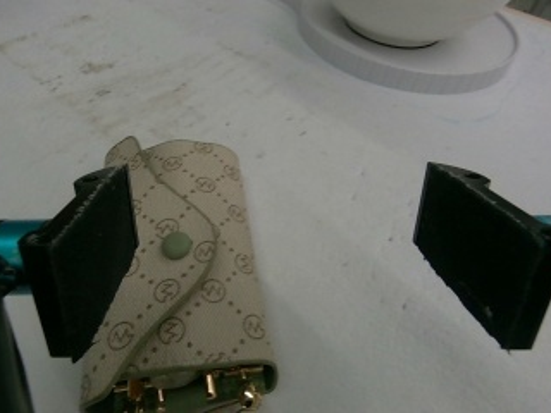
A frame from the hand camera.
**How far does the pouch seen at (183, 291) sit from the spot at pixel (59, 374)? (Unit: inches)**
2.2 inches

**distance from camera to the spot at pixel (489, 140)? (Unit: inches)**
9.3 inches

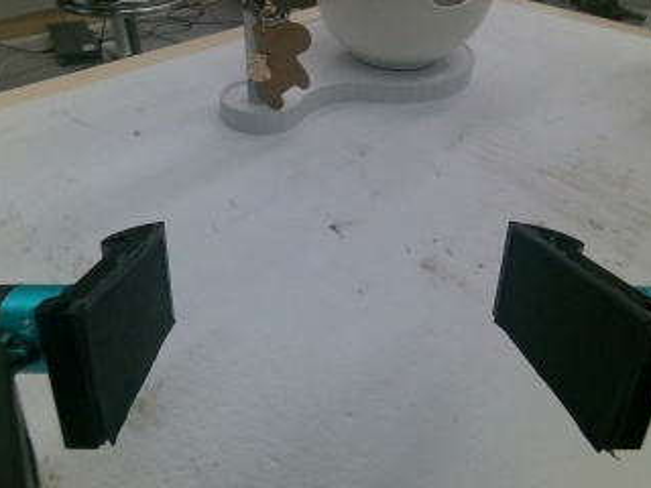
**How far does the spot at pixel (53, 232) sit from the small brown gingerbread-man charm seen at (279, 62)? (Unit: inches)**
6.5 inches

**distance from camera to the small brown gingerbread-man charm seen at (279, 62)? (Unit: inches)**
10.7 inches

